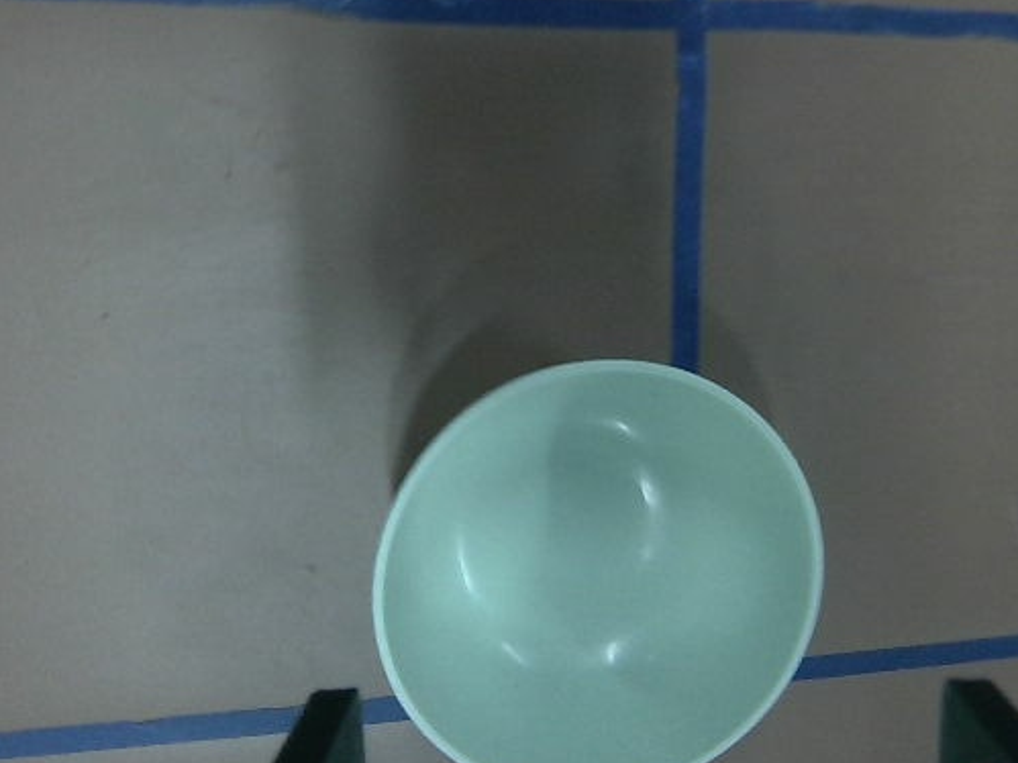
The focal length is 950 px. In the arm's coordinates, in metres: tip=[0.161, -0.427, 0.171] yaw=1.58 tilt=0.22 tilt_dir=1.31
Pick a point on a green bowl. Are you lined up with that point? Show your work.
Green bowl: at (596, 584)
Going straight down, the gripper lands at: (515, 463)
Offset right in the picture ~ 0.028 m
Offset up in the picture ~ -0.047 m
Picture right, in the arm's axes = (cos(yaw), sin(yaw)) = (cos(1.58), sin(1.58)) = (-0.009, 1.000)
Picture up, in the arm's axes = (-sin(yaw), cos(yaw)) = (-1.000, -0.009)
Move = offset right * picture right + offset up * picture up = 0.028 * (-0.009, 1.000) + (-0.047) * (-1.000, -0.009) = (0.047, 0.028) m
Target = tip + move = (0.161, -0.427) + (0.047, 0.028) = (0.208, -0.399) m
Distance to move = sqrt(0.047**2 + 0.028**2) = 0.055 m
Lined up (within 0.02 m)? 0.055 >= 0.02, so no
